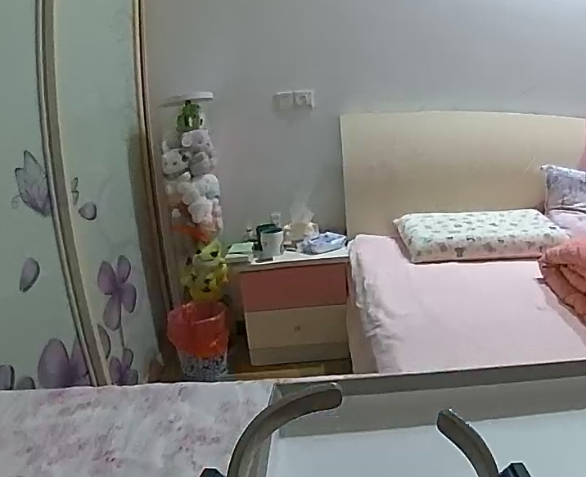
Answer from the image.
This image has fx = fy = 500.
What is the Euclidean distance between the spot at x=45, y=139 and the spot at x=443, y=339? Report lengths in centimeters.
Somewhere around 129.7 cm.
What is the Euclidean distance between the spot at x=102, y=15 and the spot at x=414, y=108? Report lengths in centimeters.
Somewhere around 139.9 cm.
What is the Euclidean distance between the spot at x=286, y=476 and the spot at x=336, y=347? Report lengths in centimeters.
Somewhere around 178.6 cm.
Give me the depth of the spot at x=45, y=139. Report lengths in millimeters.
1415 mm from the camera.
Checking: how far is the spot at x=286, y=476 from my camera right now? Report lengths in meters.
0.310 m.
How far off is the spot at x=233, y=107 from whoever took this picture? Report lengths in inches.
It's 88.5 in away.
